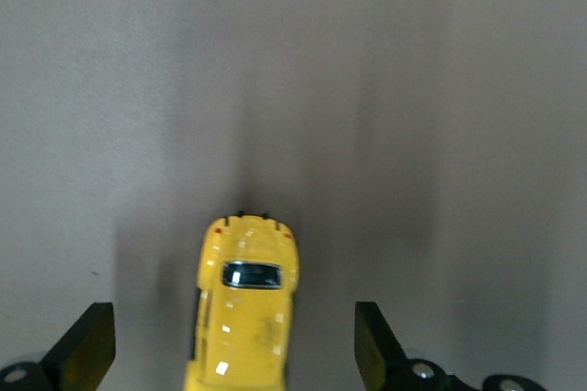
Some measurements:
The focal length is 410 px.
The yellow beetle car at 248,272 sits 0.018 metres from the gripper's fingertips.
